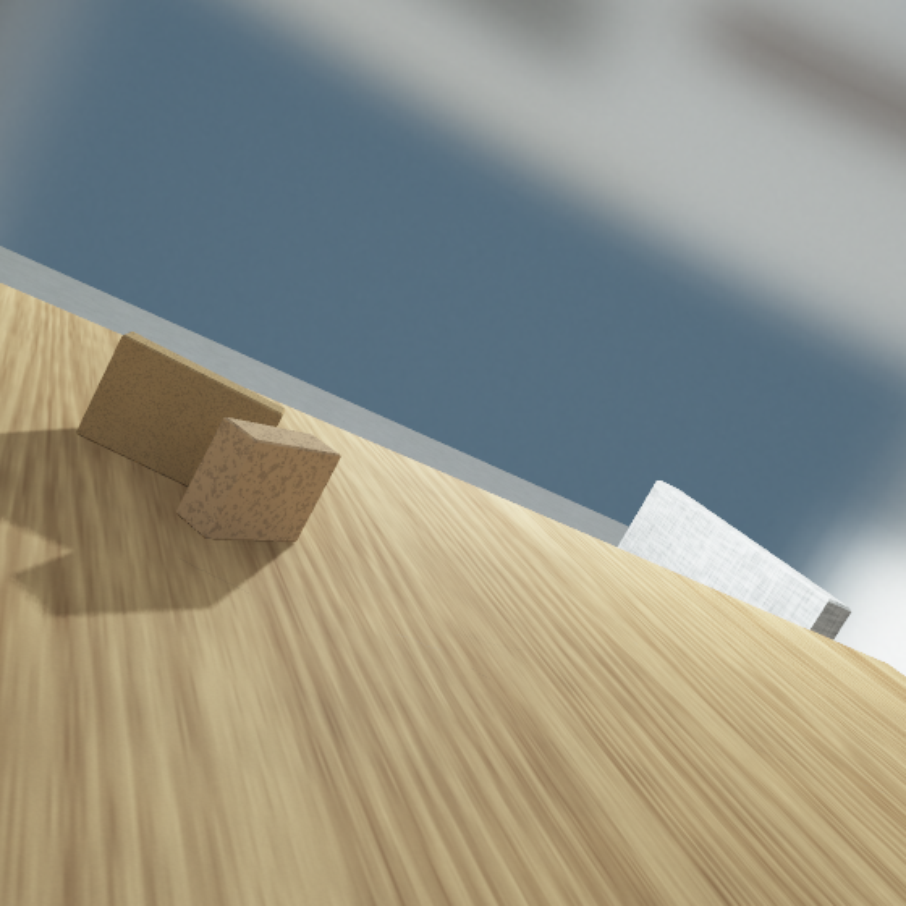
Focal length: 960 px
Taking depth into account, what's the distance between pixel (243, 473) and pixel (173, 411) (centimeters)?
5.8
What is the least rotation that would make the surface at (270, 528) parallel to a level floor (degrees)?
90
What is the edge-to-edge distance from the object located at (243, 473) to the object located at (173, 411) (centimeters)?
0.7
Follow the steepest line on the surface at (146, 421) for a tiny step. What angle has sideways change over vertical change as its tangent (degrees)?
0
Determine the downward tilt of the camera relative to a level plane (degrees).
9
